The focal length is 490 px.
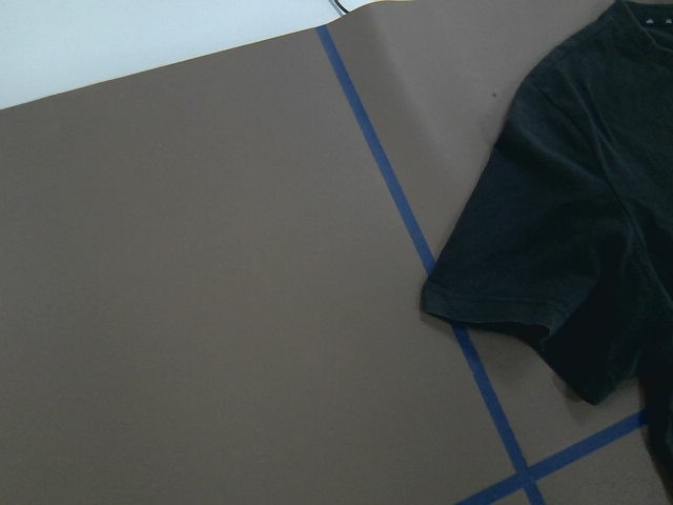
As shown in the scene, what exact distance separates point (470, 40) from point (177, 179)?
289 millimetres

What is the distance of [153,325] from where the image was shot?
1.139 feet

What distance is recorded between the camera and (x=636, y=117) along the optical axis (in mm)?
433

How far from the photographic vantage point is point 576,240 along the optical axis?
386mm

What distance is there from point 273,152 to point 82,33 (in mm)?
211

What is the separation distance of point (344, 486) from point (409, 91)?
0.318 meters

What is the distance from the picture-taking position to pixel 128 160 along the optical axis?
1.251ft

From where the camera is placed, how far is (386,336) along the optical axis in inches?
14.19

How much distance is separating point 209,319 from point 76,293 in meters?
0.096

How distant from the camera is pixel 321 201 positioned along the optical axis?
0.387 meters

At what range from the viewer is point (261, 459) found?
32.8 centimetres

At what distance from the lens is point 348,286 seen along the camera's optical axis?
0.369 meters

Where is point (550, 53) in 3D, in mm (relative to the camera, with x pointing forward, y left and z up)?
(443, -194, 183)

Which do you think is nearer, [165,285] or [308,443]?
[308,443]

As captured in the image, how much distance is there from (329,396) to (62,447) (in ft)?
0.586

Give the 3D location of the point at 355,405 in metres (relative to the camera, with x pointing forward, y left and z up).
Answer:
(0.344, -0.013, -0.105)

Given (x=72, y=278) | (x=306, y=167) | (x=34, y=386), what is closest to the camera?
(x=34, y=386)

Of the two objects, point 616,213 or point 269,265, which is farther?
point 616,213

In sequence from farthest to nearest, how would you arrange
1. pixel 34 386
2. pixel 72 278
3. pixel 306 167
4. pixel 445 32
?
pixel 445 32 → pixel 306 167 → pixel 72 278 → pixel 34 386

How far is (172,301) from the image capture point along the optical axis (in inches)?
13.91

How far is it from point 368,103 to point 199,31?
0.169 m

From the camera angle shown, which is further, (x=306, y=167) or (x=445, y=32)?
(x=445, y=32)

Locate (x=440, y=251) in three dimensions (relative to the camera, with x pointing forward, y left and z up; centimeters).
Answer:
(38.4, -8.1, 0.3)
